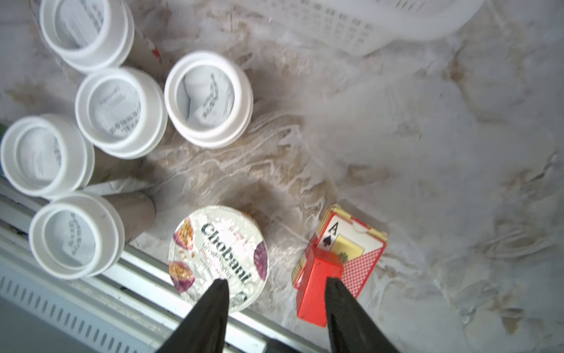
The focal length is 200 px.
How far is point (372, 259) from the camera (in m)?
0.209
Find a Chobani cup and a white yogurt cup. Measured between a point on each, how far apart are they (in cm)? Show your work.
Chobani cup: pixel (218, 246), depth: about 18.7 cm
White yogurt cup: pixel (208, 92), depth: about 17.5 cm
Offset across the image: about 13.1 cm
Depth offset = 18.7 - 17.5 = 1.2 cm
Straight-line distance = sqrt(offset across the image^2 + depth offset^2) = sqrt(13.1^2 + 1.2^2) = 13.2 cm
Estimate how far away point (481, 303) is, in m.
0.222
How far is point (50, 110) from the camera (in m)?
0.251
